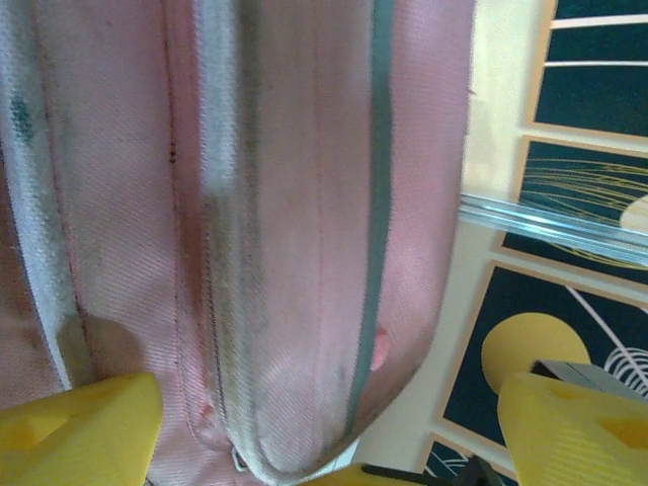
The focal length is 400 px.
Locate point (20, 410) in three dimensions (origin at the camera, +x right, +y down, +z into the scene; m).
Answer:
(-0.054, 0.029, 0.071)

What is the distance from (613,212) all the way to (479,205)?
0.228 metres

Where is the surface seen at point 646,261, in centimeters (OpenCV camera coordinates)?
(57.1, 2.9, 69.8)

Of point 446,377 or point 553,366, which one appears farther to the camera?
point 446,377

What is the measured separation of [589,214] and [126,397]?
2.685ft

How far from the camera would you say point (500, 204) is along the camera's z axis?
799 mm

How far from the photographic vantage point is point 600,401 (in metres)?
0.075

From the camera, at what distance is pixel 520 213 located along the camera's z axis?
2.569ft

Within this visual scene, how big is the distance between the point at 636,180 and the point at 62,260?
2.384ft

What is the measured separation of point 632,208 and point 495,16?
1.367ft

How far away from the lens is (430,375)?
748mm

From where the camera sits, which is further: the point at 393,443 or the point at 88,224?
the point at 393,443

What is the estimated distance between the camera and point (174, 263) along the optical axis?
0.092 m

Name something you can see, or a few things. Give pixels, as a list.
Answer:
- grey band [380,203]

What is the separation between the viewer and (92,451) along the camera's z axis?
67mm

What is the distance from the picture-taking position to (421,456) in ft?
2.309

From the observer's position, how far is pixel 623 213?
0.664 m
